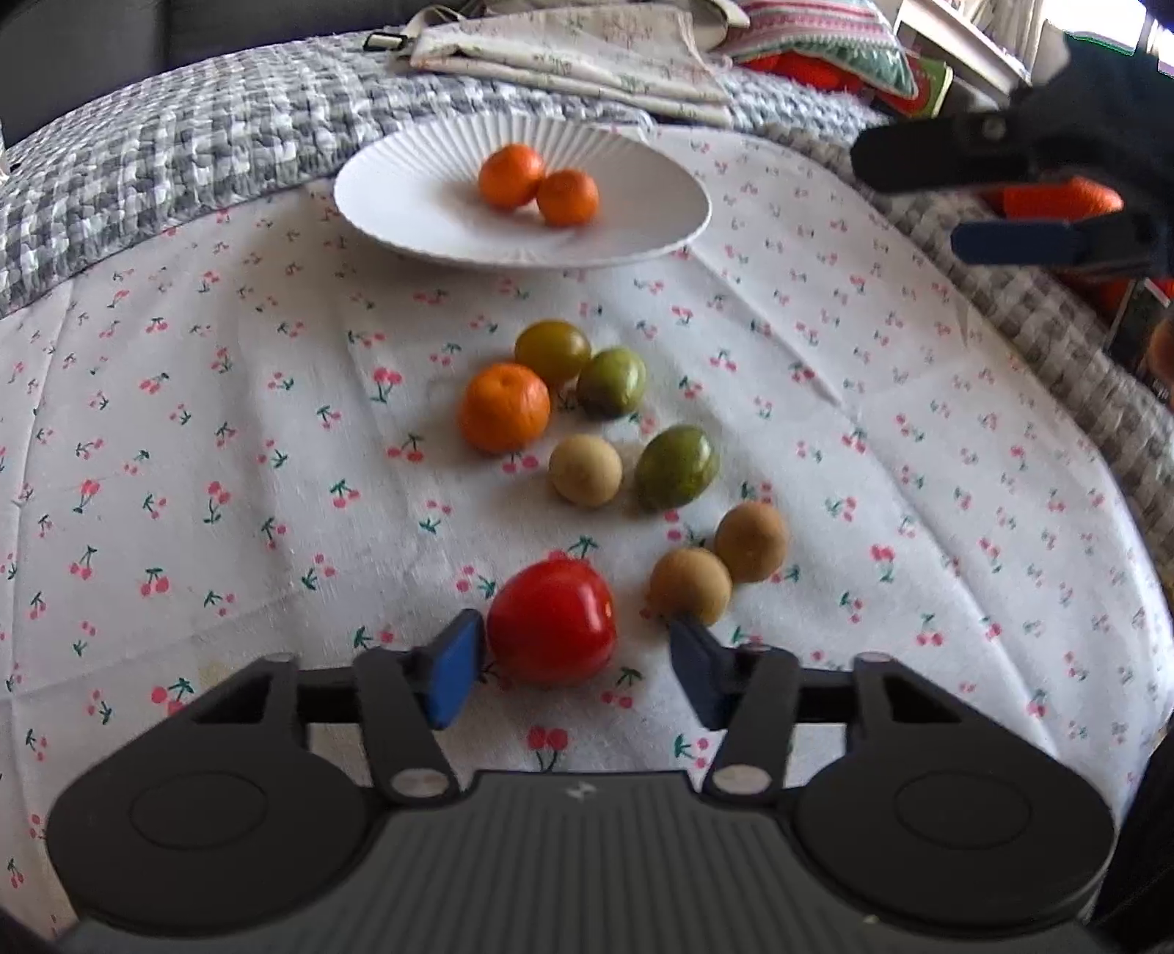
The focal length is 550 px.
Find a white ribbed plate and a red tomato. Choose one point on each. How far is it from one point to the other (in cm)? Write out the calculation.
White ribbed plate: at (409, 190), depth ≈ 28.3 cm
Red tomato: at (552, 617), depth ≈ 13.6 cm
Offset across the image ≈ 23.5 cm
Depth offset = 28.3 − 13.6 = 14.7 cm
Distance = √(offset across the image² + depth offset²) = √(23.5² + 14.7²) = 27.7 cm
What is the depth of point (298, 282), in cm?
25.1
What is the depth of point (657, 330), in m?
0.261
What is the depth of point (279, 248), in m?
0.268
